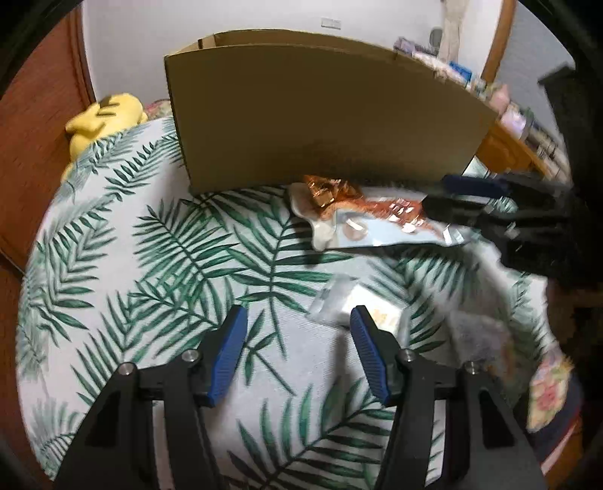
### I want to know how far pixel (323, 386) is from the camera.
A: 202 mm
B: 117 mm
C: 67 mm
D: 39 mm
B

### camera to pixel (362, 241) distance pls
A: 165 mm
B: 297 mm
A

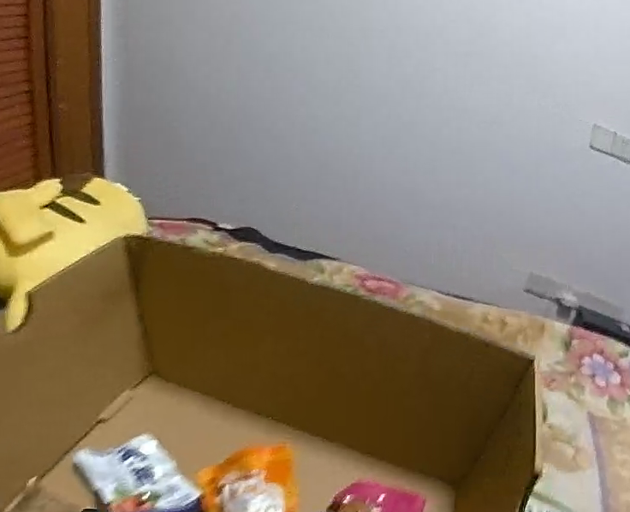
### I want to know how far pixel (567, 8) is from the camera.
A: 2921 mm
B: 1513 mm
B

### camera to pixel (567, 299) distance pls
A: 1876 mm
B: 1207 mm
A

